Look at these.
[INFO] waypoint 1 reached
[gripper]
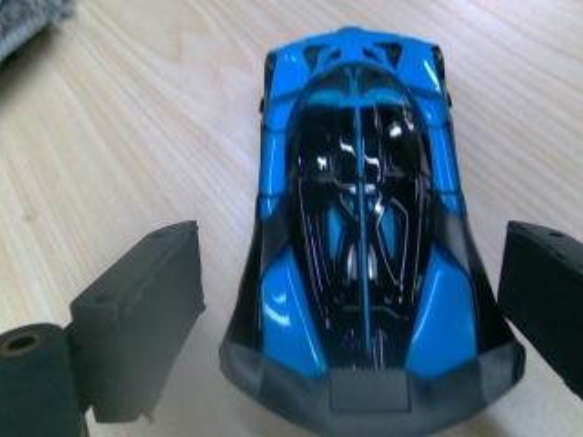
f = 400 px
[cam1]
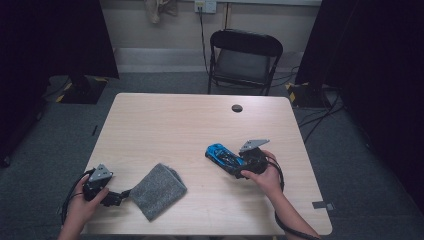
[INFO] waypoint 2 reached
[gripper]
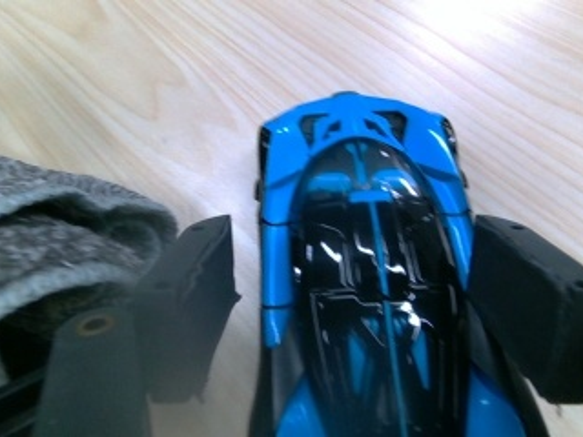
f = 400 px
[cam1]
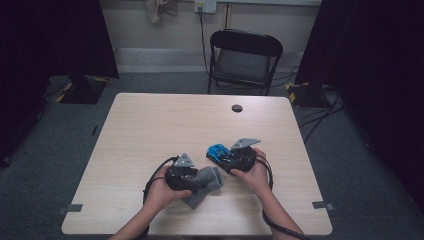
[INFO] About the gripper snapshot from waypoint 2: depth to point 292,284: 104 millimetres.
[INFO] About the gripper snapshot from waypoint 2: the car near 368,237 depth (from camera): 99 millimetres.
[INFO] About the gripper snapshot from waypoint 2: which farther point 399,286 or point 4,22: Point 4,22.
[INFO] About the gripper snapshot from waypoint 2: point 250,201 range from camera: 150 millimetres.
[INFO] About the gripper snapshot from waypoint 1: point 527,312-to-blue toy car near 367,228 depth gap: 23 millimetres.
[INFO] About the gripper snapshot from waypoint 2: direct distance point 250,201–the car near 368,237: 63 millimetres.
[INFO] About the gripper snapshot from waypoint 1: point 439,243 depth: 102 millimetres.
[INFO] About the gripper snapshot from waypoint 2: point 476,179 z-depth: 146 millimetres.
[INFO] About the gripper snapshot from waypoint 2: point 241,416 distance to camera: 113 millimetres.
